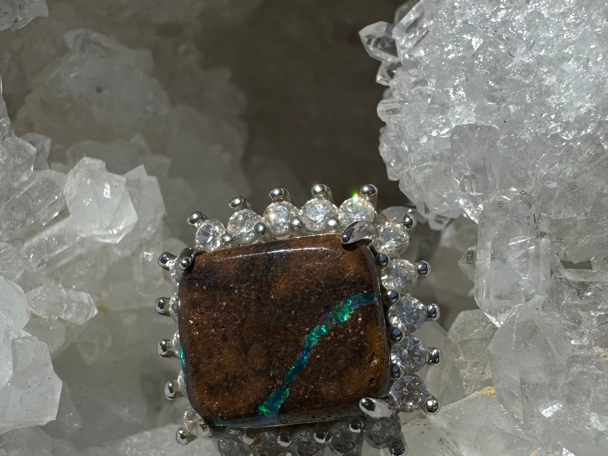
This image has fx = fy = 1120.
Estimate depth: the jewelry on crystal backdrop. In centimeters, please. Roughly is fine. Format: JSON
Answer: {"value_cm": 7}
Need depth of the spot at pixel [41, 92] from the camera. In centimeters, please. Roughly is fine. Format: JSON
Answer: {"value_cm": 9}
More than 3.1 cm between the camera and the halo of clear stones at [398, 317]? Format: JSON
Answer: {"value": true}
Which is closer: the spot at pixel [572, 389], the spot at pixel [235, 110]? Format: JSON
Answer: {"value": "spot at pixel [572, 389]"}
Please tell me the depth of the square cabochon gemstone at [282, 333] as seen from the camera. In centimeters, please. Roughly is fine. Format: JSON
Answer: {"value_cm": 7}
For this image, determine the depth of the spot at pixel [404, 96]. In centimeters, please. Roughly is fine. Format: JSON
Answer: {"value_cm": 8}
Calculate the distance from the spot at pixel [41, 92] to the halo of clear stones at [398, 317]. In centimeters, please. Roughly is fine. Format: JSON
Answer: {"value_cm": 4}
